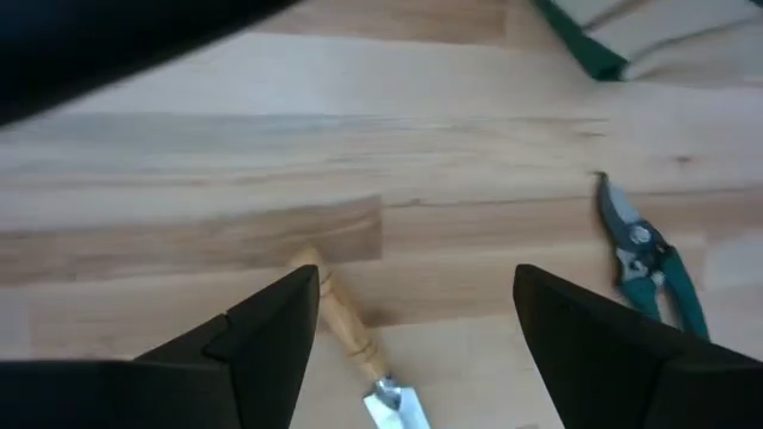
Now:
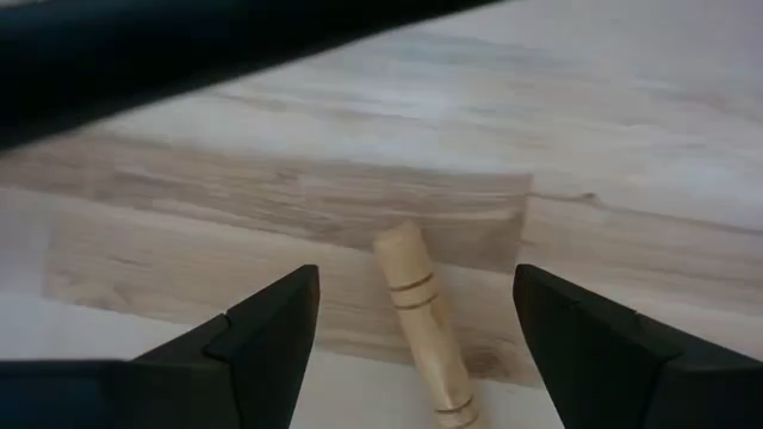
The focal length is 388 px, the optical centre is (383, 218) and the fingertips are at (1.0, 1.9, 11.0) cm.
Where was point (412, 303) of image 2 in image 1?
[325, 292]
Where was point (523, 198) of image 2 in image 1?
[378, 210]
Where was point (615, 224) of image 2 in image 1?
[439, 214]
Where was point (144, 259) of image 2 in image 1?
[118, 314]
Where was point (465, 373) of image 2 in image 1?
[363, 326]
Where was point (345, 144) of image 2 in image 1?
[251, 200]
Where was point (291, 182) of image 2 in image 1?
[218, 234]
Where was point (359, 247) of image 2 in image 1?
[278, 266]
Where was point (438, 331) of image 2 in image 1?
[341, 306]
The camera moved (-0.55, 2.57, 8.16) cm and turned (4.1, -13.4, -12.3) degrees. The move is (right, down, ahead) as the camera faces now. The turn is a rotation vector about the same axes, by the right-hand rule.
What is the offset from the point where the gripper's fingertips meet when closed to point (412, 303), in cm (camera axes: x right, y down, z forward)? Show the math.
Match in image 1: (325, 292)
Lens distortion: small, but there's too little parallax to triangulate reliably
Depth ≈ 15.0 cm
Right of the camera = (x − centre x) × depth ÷ focal length = (412 − 383) × 15.0 ÷ 388 = 1.1 cm
Down from the camera = (y − centre y) × depth ÷ focal length = (303 − 218) × 15.0 ÷ 388 = 3.3 cm
From the fingertips = (right, down, depth) − fingertips = (1.1, 3.3, 15.0) − (1.0, 1.9, 11.0) = (0.1, 1.4, 4.0) cm
Between the fingers? no
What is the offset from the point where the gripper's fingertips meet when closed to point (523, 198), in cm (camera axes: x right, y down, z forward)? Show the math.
Match in image 1: (378, 210)
Lens distortion: small
Corrected for the turn = (378, 210) rotated by (-4.1, 13.4, 12.3) degrees = (468, 247)
Disparity in x = 468 − 523 = -55 px
Pixels from centre = 468 − 383 = 85 px
Depth = (focal length × move right − pixels from centre × move ahead) ÷ disparity = (388 × (-0.55) − 85 × 8.16) ÷ (-55) = (-213.4 − 693.6) ÷ (-55) = -907 ÷ (-55) = 16.5 cm
Right of the camera = (x − centre x) × depth ÷ focal length = (523 − 383) × 16.5 ÷ 388 = 6.0 cm
Down from the camera = (y − centre y) × depth ÷ focal length = (198 − 218) × 16.5 ÷ 388 = -0.9 cm
From the fingertips = (right, down, depth) − fingertips = (6.0, -0.9, 16.5) − (1.0, 1.9, 11.0) = (5.0, -2.8, 5.5) cm
Between the fingers? no
